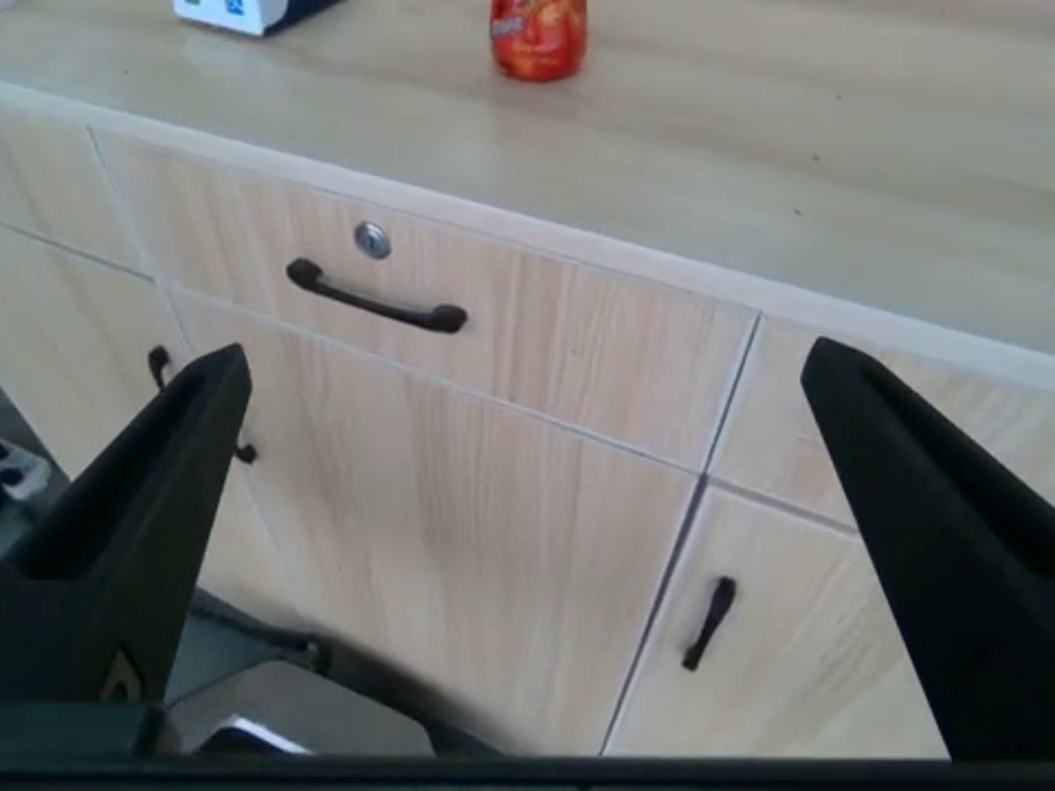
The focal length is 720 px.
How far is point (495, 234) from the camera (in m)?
0.323
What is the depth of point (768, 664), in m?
0.473
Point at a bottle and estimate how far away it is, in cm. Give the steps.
Location: (522, 53)
Endpoints: (493, 40), (585, 40)
Span in the image = 585 − 493 = 92 px
Actual span ≈ 5.1 cm
Distance from the camera = focal length × actual span ÷ span in the image = 720 × 5.1 ÷ 92 = 39.9 cm
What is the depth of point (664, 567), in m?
0.444
